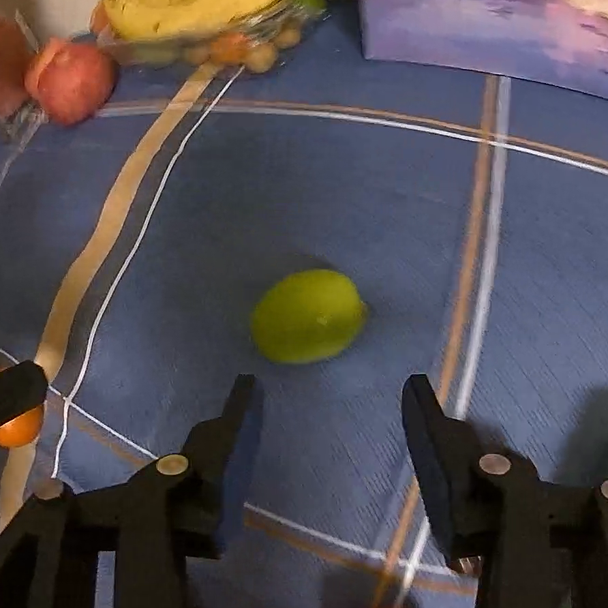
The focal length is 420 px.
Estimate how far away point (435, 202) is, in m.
0.205
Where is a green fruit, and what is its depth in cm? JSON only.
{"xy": [313, 313], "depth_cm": 15.9}
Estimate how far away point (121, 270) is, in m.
0.225
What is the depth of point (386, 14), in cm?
23.8
